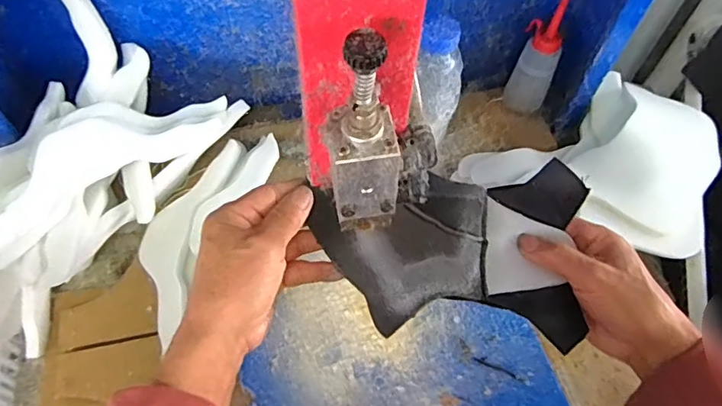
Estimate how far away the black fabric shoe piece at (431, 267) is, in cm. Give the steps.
Endpoints: (312, 189), (589, 189)
Real size ≈ 21.0 cm
Apparent size = 589 - 312 = 277 px
Focal length ≈ 520 px
Depth = focal length × real size / apparent size = 520 × 21.0 / 277 = 39.4 cm
